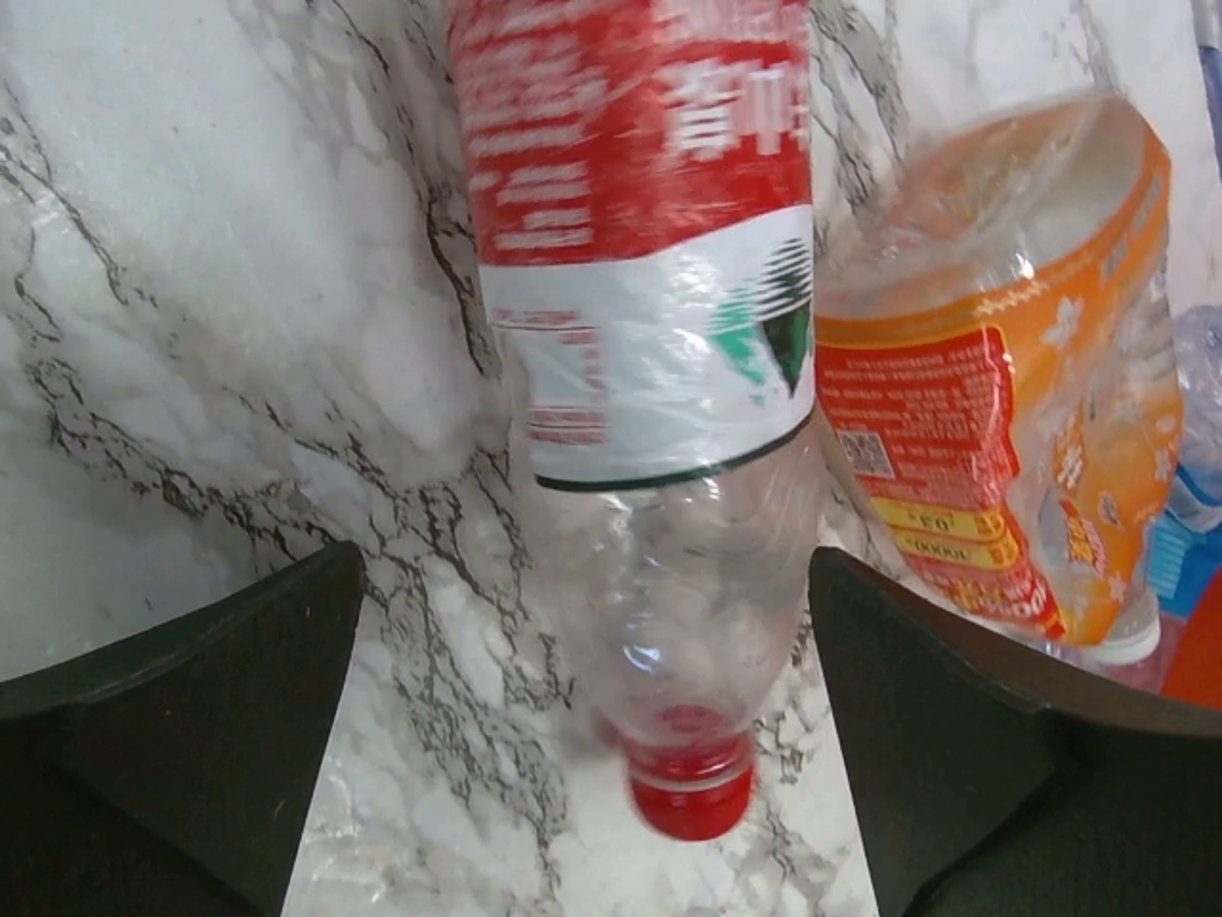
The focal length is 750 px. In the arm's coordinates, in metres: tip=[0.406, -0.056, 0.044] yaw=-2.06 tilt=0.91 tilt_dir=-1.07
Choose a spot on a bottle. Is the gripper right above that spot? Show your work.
Bottle: at (638, 144)
Going straight down, the gripper lands at: (583, 562)
Error right in the picture: about -0.007 m, ignoring height (the point only appears right of the landing spot because of the viewpoint)
Error up in the picture: about 0.072 m
Picture right, in the arm's axes = (cos(yaw), sin(yaw)) = (cos(-2.06), sin(-2.06)) = (-0.470, -0.883)
Picture up, in the arm's axes = (-sin(yaw), cos(yaw)) = (0.883, -0.470)
Move = error right * picture right + error up * picture up = -0.007 * (-0.470, -0.883) + 0.072 * (0.883, -0.470) = (0.067, -0.028) m
New position = tip + move = (0.406, -0.056) + (0.067, -0.028) = (0.473, -0.084) m
Length of the move = sqrt(0.067^2 + (-0.028)^2) = 0.073 m
Lined up (within 0.02 m)? 0.073 >= 0.02, so no
